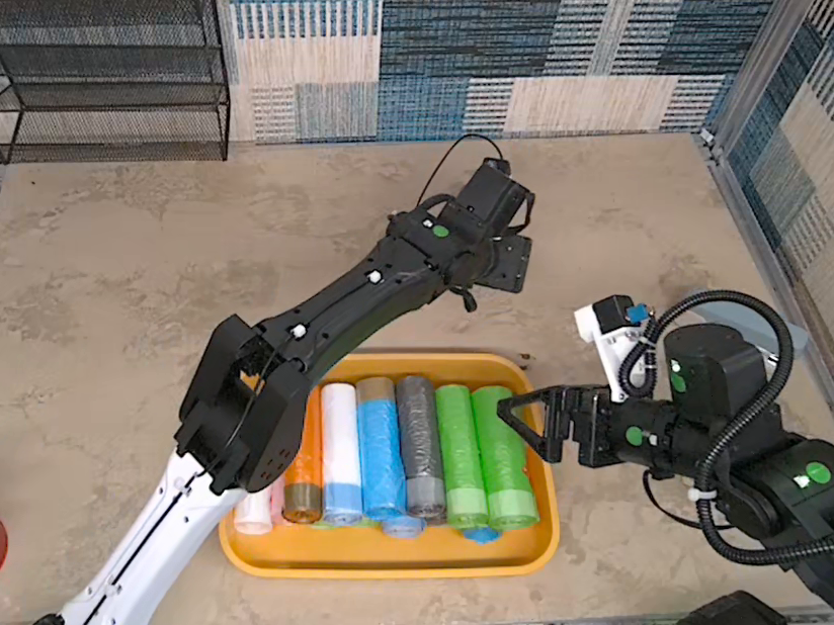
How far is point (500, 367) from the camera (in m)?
0.901
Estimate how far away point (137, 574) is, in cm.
64.1
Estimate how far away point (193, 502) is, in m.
0.633
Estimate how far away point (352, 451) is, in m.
0.833
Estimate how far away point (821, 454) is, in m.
0.544
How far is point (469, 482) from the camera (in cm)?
81.0
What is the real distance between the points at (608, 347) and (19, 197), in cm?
89.1
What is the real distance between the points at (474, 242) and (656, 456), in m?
0.253
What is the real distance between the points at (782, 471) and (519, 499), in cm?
30.8
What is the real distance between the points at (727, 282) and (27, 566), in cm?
94.9
